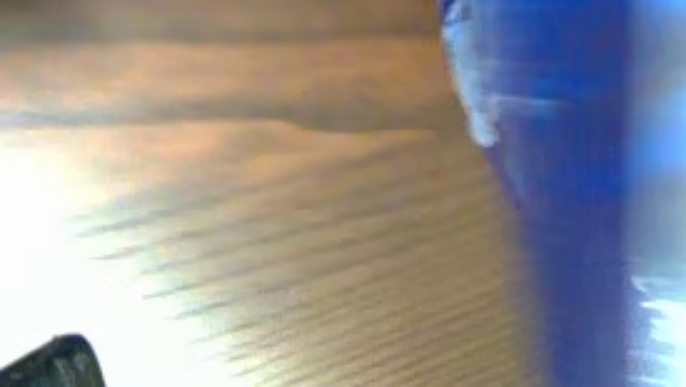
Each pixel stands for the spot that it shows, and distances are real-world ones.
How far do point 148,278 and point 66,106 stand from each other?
3.8 centimetres

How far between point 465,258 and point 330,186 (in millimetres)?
44

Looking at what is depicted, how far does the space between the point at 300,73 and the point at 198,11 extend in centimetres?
2.5

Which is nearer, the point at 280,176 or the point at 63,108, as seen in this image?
the point at 63,108

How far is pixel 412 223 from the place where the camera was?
0.195 meters

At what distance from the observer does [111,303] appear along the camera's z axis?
172mm

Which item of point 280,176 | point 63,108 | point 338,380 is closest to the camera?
point 63,108

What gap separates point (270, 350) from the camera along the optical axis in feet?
0.624

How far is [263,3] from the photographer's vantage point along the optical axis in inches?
6.41

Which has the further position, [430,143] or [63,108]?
[430,143]

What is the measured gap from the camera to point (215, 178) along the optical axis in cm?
17.1

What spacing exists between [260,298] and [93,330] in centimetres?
3.3

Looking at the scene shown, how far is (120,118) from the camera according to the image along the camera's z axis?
6.29 inches

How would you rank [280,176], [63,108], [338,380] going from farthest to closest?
1. [338,380]
2. [280,176]
3. [63,108]

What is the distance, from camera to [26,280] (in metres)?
0.163

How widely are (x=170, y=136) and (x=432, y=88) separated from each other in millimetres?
58

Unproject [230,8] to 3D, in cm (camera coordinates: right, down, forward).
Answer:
(-2.1, -3.6, 16.1)

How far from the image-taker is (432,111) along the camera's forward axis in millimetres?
187

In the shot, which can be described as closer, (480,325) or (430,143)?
(430,143)

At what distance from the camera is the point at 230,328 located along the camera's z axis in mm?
184

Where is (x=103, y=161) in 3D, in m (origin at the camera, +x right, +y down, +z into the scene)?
(-0.043, -0.007, 0.161)

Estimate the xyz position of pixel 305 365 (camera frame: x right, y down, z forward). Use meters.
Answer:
(-0.007, 0.039, 0.195)
